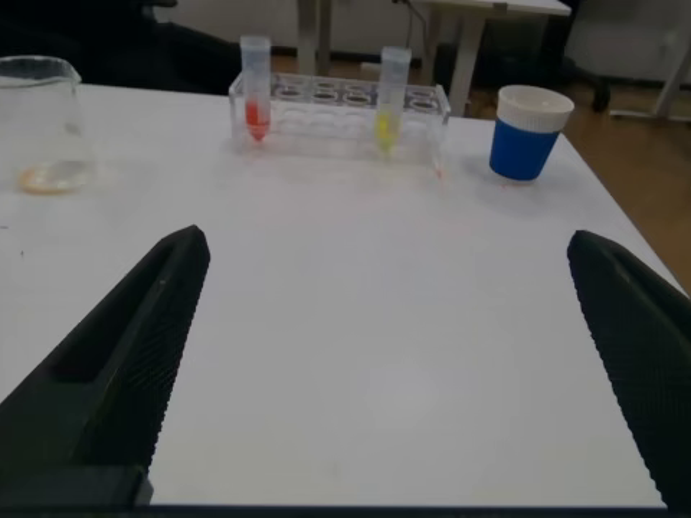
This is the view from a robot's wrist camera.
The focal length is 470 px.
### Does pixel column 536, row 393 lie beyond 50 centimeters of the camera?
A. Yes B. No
B.

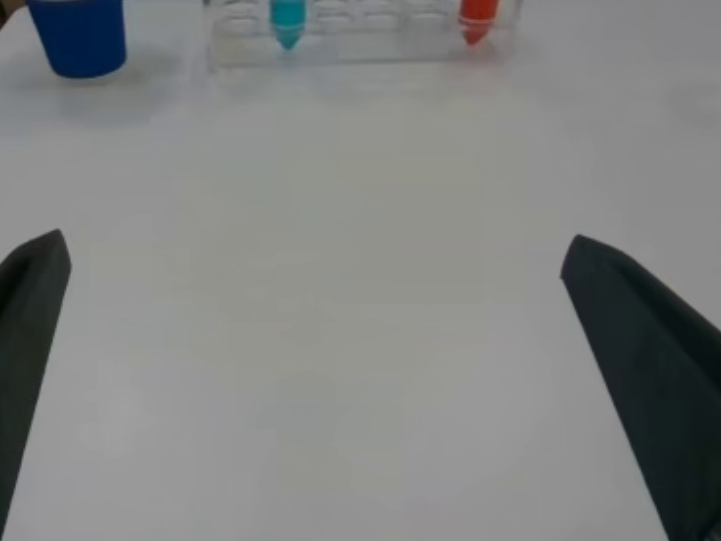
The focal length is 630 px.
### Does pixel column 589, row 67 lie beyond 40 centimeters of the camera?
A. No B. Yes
B.

